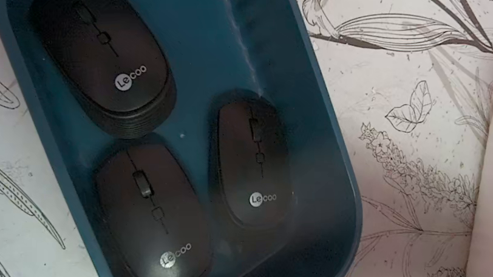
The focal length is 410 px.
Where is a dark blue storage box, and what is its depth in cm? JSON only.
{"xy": [217, 30], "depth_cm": 30.7}
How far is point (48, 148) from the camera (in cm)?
19.4
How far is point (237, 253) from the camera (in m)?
0.30
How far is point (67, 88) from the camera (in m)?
0.26
